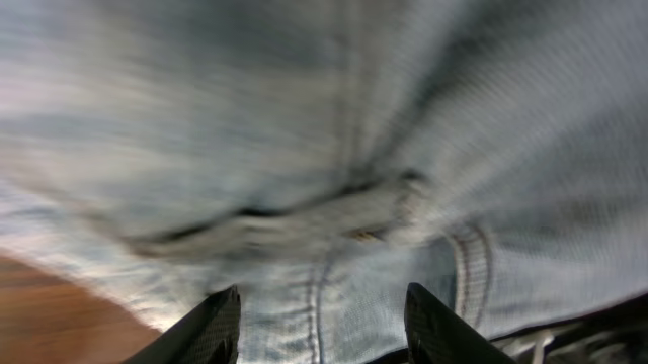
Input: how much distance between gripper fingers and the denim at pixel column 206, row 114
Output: 6.2 cm
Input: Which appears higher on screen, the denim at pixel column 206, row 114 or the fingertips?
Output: the denim at pixel column 206, row 114
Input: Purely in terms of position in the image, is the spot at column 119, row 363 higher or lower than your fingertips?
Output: lower
